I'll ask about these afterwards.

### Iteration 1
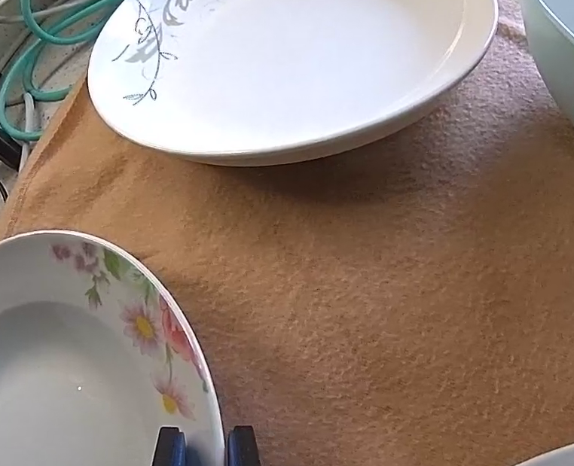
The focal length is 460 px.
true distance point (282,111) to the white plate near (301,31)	5 cm

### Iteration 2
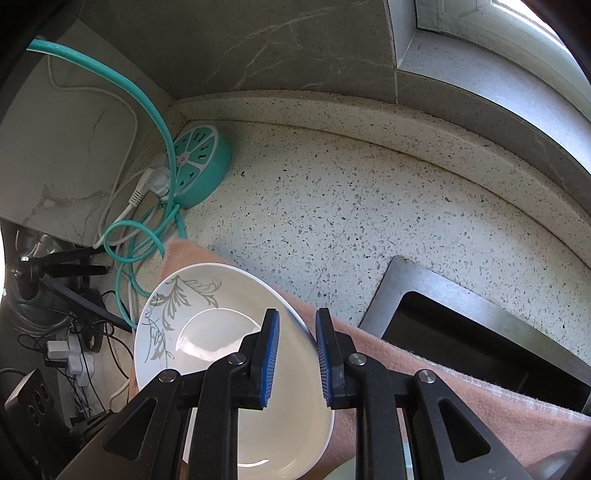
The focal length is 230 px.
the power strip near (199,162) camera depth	23 cm
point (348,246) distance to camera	18 cm
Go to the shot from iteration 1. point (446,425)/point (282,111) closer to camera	Point (446,425)

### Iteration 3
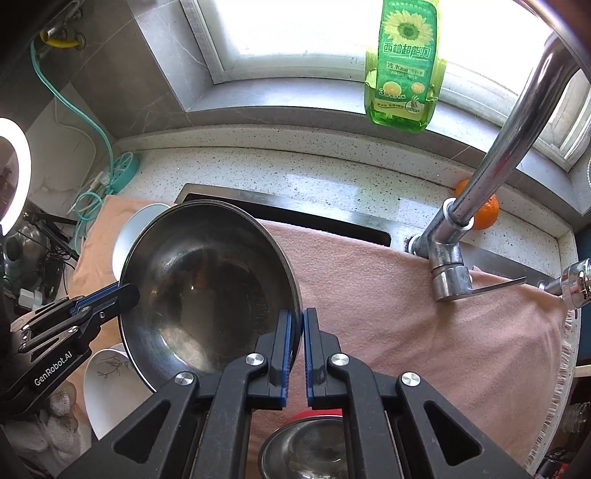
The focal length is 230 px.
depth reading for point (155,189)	38 cm
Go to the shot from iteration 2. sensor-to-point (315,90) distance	17 cm
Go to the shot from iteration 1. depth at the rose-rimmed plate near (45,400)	16 cm
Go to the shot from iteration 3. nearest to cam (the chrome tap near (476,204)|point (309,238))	The chrome tap near (476,204)
